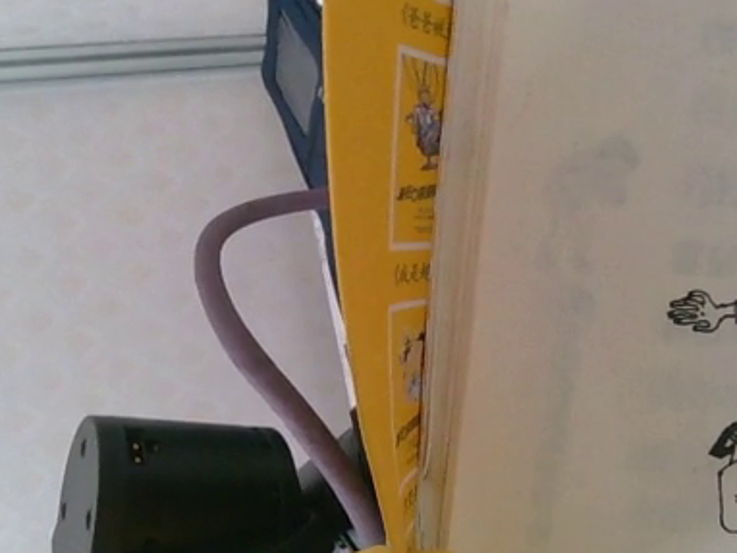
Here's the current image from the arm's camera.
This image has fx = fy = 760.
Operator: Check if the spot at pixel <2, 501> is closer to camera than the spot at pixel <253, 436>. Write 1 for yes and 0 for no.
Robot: 0
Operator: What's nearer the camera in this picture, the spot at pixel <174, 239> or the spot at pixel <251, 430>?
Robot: The spot at pixel <251, 430>
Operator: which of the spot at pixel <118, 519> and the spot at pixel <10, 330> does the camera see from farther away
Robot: The spot at pixel <10, 330>
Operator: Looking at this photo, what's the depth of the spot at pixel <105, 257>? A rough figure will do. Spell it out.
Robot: Eighty-four centimetres
